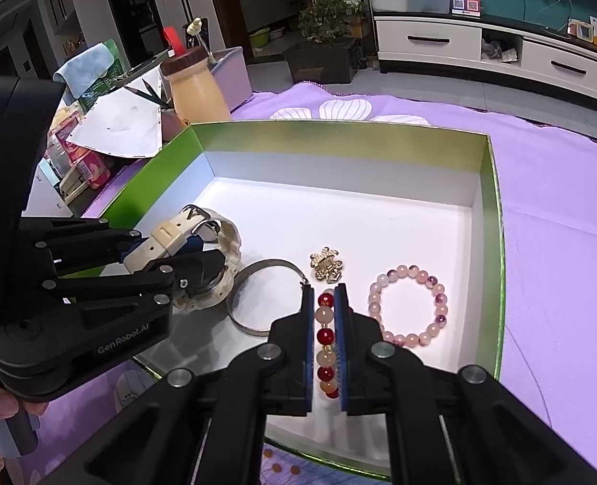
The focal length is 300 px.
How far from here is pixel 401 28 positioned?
121.9 centimetres

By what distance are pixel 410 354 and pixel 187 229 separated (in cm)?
13.4

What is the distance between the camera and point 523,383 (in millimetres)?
124

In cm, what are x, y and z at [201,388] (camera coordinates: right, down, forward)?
(-2.8, 4.1, 7.3)

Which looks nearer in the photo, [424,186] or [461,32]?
[424,186]

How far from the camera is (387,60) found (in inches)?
56.03

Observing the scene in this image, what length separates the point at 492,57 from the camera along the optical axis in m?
1.12

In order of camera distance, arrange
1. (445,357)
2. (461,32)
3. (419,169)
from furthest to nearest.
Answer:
(461,32), (419,169), (445,357)

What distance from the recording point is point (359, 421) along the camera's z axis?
141 mm

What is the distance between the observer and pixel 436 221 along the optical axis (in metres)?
0.22

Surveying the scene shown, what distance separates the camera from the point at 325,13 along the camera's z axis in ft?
4.59

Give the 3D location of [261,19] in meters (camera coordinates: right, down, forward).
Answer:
(-0.461, -2.337, 2.471)

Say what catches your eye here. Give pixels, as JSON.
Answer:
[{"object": "red-and-peach bead bracelet", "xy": [324, 341]}]

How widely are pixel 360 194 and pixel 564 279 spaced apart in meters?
0.19

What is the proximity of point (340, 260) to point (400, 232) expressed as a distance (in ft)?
0.18

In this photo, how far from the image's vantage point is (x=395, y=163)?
215 millimetres

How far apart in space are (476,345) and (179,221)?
0.568ft

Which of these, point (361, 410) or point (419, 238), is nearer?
point (361, 410)
